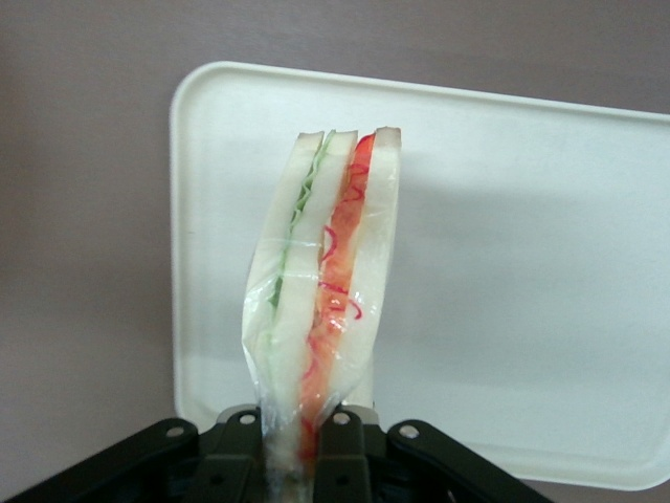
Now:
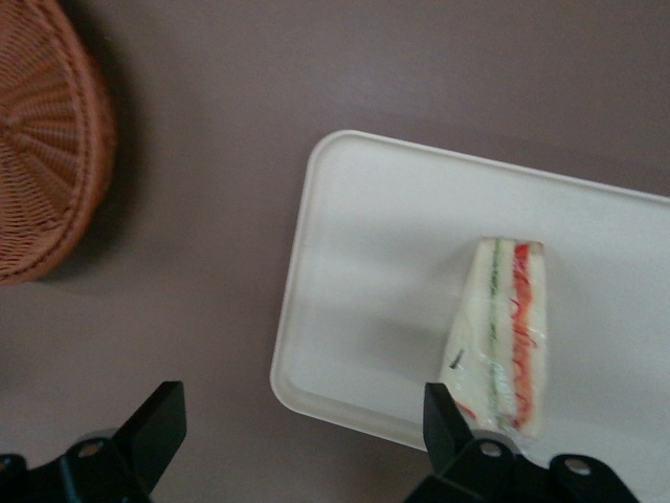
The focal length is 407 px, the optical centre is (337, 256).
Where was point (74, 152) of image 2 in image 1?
out of view
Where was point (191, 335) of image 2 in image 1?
[62, 367]
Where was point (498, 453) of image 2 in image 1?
on the gripper
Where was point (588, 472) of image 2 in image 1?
on the gripper
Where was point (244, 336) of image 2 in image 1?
[134, 357]
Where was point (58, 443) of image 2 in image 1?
out of view
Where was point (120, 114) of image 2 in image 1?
out of view
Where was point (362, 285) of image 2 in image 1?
hidden
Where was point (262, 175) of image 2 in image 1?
[113, 140]
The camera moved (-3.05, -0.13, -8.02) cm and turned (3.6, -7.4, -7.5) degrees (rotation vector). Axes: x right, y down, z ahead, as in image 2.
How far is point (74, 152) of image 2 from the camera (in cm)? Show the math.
In image 1: out of view, so can't triangulate
Depth by eye ≈ 36.0 cm
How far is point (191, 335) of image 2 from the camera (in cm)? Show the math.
In image 1: (62, 367)
Lens distortion: small
Without the rotation = (62, 367) rotated by (-3.6, 7.4, 7.5) degrees = (117, 354)
Parallax in x = 117 - 191 = -74 px
Pixels from centre = 117 - 337 = -220 px
Depth = (focal length * move right - pixels from centre * move ahead) / parallax = (407 * (-3.05) - (-220) * (-8.02)) / (-74) = (-1241.35 - 1764.4) / (-74) = -3005.75 / (-74) = 40.6 cm
